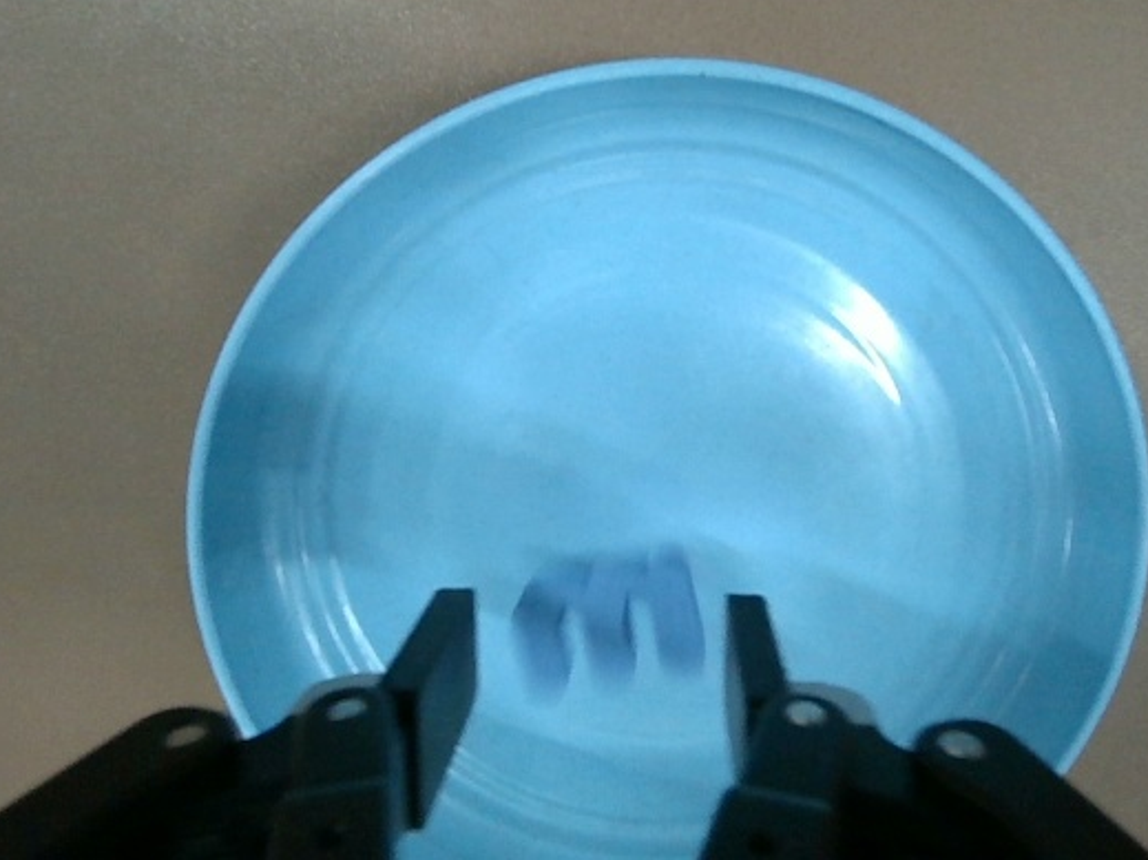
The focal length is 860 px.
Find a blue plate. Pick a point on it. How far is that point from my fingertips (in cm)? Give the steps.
Where the fingertips would meet: at (599, 662), depth: about 16.4 cm
Blue plate: at (383, 308), depth: about 17.5 cm
Forward = object depth - fingertip depth = 17.5 - 16.4 = 1.1 cm
Right of the fingertips: about -4.5 cm
Down from the fingertips: about -6.8 cm
Total distance = sqrt(forward^2 + right^2 + down^2) = sqrt(1.1^2 + (-4.5)^2 + (-6.8)^2) = 8.2 cm
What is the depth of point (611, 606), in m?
0.190
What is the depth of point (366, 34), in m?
0.178
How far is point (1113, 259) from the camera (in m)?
0.189
